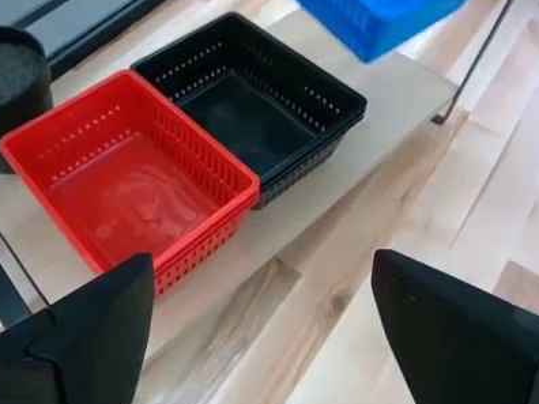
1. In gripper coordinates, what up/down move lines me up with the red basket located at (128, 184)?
2.3 inches down
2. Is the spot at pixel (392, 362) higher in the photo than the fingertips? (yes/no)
No
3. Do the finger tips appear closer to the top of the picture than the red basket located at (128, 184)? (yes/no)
No
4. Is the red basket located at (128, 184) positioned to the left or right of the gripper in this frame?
left
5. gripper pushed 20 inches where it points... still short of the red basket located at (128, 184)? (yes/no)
No
